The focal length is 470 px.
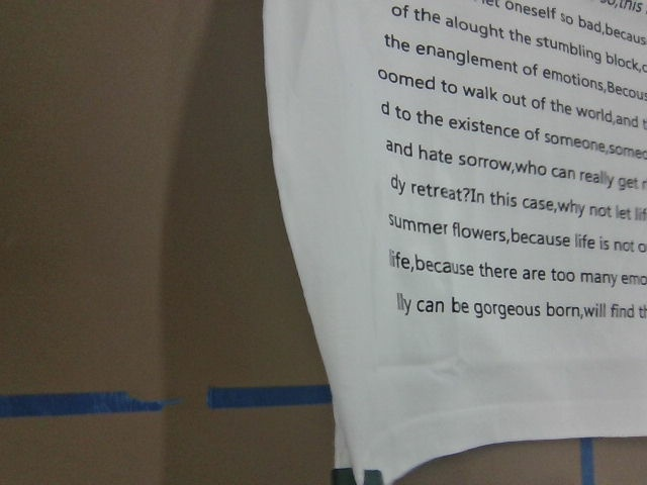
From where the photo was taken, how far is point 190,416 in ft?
0.746

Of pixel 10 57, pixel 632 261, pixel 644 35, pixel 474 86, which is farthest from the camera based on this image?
pixel 644 35

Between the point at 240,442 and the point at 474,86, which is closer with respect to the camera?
the point at 240,442

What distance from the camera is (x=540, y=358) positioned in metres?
0.275

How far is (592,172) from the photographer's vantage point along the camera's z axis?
0.965 feet

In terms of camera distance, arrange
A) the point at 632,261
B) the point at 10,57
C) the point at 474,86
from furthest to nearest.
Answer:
the point at 632,261 → the point at 474,86 → the point at 10,57

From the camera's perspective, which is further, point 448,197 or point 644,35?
point 644,35

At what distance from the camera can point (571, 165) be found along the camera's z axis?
0.290m

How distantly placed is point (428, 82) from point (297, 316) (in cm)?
15.3

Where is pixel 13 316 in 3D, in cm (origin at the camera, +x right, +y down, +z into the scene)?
(-14.1, 3.3, 21.3)

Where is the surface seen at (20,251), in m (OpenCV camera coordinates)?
(-0.140, 0.003, 0.217)

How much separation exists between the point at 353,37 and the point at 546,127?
13.0 cm

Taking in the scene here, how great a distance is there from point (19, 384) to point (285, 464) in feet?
0.424

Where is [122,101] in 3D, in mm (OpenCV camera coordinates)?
(-102, -73, 238)

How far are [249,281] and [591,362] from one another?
8.36 inches

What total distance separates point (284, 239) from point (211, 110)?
0.258 feet

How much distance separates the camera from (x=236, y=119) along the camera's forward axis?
0.826ft

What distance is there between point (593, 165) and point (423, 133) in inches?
4.63

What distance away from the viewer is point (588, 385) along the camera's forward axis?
28.4 centimetres

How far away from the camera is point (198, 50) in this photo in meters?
0.251

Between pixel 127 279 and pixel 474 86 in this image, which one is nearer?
pixel 127 279

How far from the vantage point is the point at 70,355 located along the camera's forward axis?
0.712 feet

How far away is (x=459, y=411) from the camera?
25.9 cm
